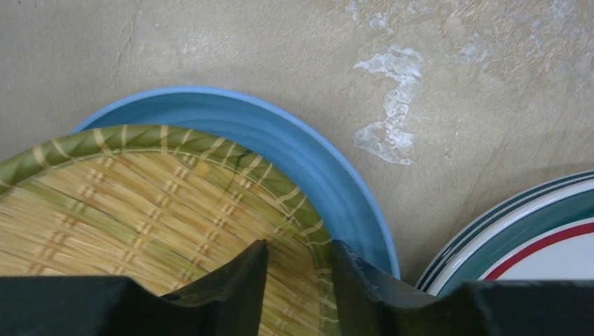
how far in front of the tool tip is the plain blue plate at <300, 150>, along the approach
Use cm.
Roughly 3.0 cm ahead of the tips.
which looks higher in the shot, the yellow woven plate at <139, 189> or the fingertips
The yellow woven plate at <139, 189> is higher in the shot.
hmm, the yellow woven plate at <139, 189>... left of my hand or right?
Left, as far as I can tell.
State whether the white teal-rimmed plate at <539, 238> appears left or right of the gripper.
Right, I think.
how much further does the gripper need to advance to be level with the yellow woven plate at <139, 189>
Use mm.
Roughly 8 mm.
